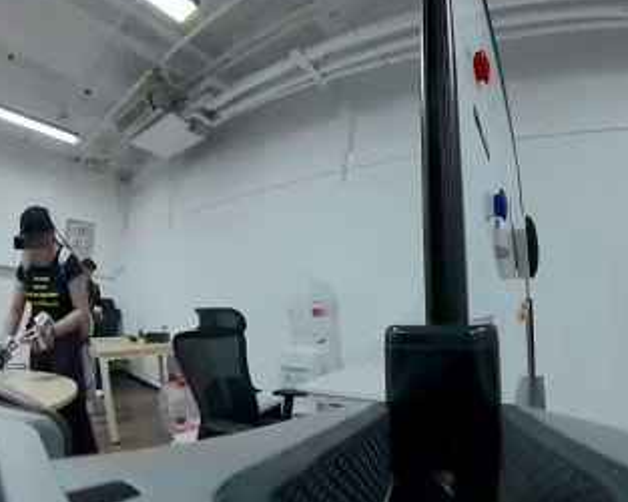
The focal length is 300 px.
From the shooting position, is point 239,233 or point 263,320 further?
point 239,233

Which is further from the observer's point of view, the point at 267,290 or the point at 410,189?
the point at 267,290

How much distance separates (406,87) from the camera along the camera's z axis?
2.154 metres

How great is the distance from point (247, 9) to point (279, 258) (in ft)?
7.366

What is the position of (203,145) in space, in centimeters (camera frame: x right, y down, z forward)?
(-137.5, -123.5, 378.6)

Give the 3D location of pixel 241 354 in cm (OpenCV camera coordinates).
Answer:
(-46.7, 62.4, 193.4)

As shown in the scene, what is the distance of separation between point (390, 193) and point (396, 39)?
1050mm

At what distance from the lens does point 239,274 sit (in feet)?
9.691

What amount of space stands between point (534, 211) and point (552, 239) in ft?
0.677

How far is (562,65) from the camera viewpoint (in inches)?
54.94

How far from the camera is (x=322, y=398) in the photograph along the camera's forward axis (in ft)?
4.612

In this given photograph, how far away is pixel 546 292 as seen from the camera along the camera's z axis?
1.329 m

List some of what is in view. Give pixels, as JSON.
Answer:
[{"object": "person", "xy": [45, 318]}]

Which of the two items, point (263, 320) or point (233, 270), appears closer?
point (263, 320)

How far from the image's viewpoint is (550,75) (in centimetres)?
144.6

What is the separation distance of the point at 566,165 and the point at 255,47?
2620mm

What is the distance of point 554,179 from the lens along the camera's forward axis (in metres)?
1.370

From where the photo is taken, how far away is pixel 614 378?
100.9 cm
